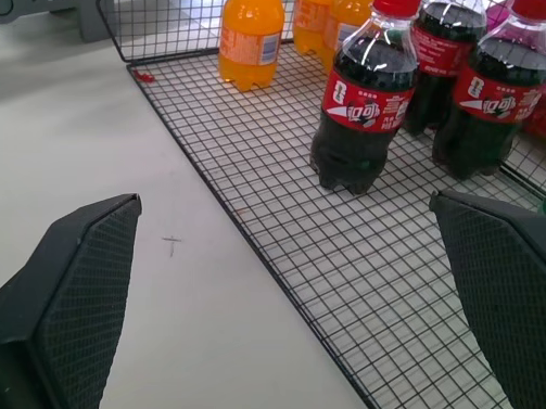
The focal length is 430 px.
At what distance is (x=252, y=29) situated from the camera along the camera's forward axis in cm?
39.2

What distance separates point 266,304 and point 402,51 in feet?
0.612

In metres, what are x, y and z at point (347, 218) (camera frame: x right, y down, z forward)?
(0.058, 0.011, 0.336)

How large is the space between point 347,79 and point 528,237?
9.23 inches

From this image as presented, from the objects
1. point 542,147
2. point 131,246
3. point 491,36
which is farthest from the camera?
point 542,147

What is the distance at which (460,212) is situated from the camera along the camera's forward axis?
0.302 ft

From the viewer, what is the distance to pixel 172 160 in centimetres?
34.9

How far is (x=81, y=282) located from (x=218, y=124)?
1.115 ft

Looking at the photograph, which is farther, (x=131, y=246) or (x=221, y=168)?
(x=221, y=168)

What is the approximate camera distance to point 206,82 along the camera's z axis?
443 mm

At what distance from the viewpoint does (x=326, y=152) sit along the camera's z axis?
0.330 m

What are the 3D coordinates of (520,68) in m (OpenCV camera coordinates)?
(0.178, -0.098, 0.313)

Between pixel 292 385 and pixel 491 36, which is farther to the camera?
pixel 491 36

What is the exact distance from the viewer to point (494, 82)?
322 millimetres

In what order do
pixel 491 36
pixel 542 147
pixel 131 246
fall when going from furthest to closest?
pixel 542 147 → pixel 491 36 → pixel 131 246

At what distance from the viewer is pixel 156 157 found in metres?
0.348

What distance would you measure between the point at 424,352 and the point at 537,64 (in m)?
0.219

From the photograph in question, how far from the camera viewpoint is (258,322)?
258 millimetres

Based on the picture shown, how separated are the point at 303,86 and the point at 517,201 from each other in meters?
0.233

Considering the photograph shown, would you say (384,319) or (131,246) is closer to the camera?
(131,246)

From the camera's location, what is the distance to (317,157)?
13.51 inches

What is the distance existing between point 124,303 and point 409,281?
0.249 m

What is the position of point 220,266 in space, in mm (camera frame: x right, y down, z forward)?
(-34, 40, 282)
